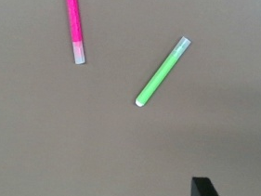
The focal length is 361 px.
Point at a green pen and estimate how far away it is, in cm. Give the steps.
Pixel: (164, 71)
Opposite edges: (138, 105), (187, 38)
Size in the image = sqrt((187 - 138)**2 + (105 - 38)**2) = 83 px
Actual size ~ 13.1 cm
Depth = focal length * actual size / size in the image = 361 * 13.1 / 83 = 57.0 cm
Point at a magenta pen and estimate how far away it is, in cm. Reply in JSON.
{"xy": [74, 21], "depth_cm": 56.1}
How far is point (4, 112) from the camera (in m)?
0.596
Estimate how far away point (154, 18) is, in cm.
56.5
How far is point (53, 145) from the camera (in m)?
0.603
